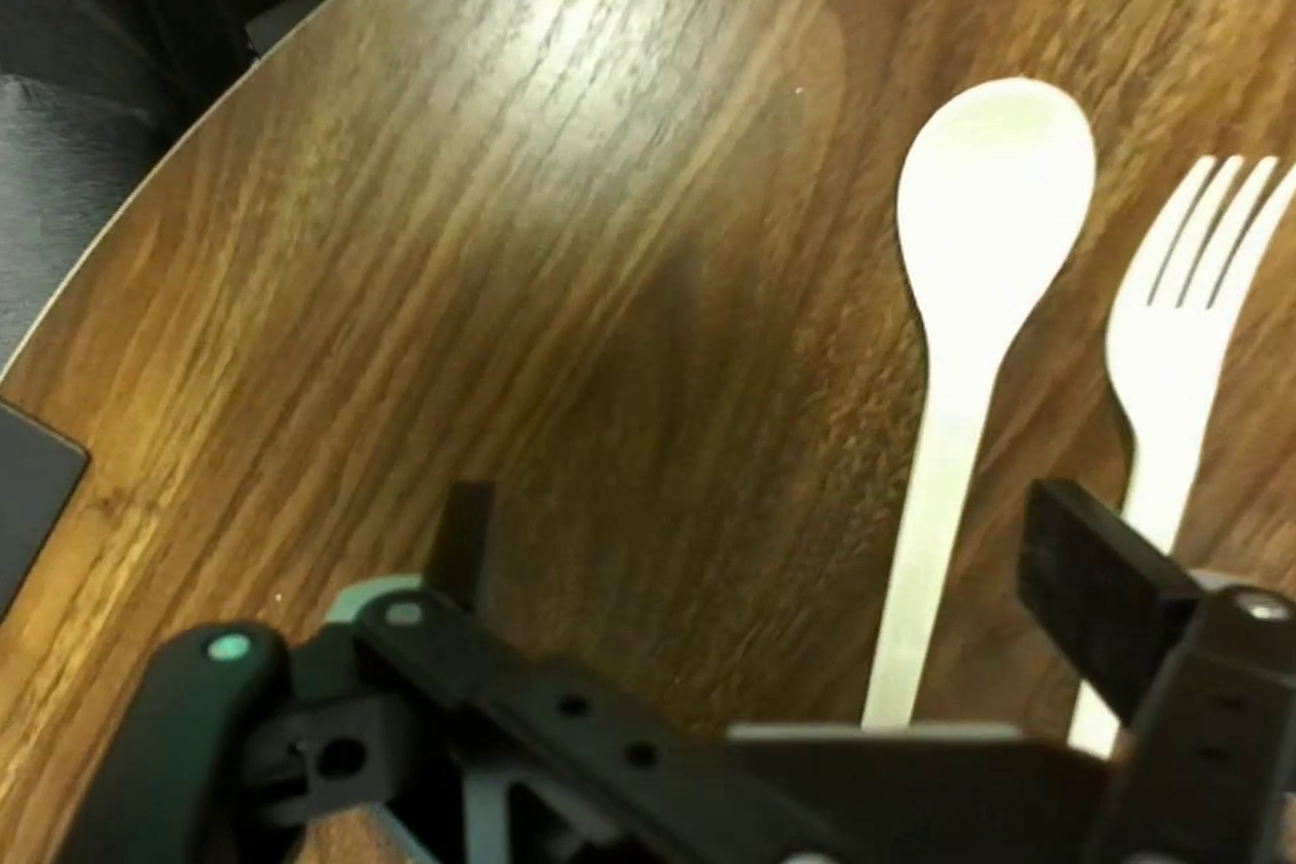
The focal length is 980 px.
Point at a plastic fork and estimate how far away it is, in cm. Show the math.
Pixel: (1169, 358)
Edges: (1112, 312), (1224, 352)
Span in pixels = √((1224 - 1112)² + (352 - 312)²) = 119 px
Physical span ≈ 2.5 cm
Depth = focal length × physical span / span in pixels = 980 × 2.5 / 119 = 20.6 cm
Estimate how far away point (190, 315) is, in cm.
21.1
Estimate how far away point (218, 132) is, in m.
0.202
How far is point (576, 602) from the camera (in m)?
0.225
